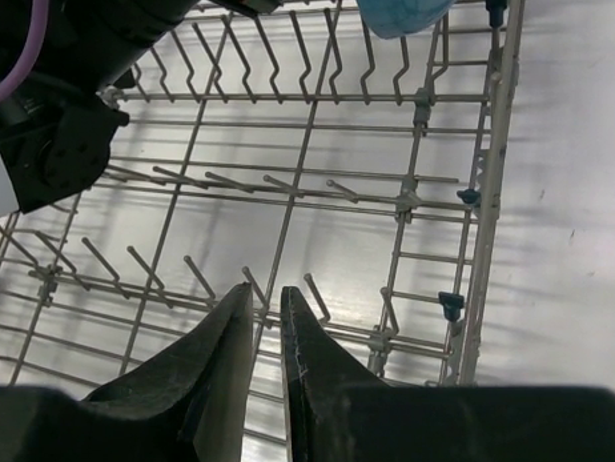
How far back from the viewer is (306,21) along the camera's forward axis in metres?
0.499

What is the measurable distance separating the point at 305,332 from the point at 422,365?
0.277 metres

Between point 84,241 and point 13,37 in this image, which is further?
point 84,241

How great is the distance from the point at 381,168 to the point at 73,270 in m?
0.295

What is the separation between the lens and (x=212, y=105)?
1.648ft

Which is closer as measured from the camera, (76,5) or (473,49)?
(76,5)

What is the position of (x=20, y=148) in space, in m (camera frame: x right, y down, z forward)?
(-0.165, -0.048, 0.292)

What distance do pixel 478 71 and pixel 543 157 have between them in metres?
0.089

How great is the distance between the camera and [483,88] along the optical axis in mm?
418

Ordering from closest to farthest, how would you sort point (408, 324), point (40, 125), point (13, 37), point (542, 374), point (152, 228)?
point (13, 37)
point (40, 125)
point (542, 374)
point (408, 324)
point (152, 228)

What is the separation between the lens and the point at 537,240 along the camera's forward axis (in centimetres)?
37.3

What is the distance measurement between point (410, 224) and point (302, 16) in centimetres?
24.0

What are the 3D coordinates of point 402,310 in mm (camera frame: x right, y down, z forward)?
(68, 58, 381)

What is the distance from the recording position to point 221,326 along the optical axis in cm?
11.2

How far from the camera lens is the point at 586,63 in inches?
16.05

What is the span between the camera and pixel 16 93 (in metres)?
0.289

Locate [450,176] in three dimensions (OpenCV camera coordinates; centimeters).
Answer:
(10.8, -4.1, 40.2)

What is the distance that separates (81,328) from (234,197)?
0.609 ft

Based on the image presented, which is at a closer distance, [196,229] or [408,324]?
[408,324]

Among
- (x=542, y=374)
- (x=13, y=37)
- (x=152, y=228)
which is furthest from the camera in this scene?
(x=152, y=228)

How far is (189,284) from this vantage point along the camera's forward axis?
44.4 cm

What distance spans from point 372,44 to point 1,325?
43.8 centimetres

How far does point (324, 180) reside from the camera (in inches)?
17.23
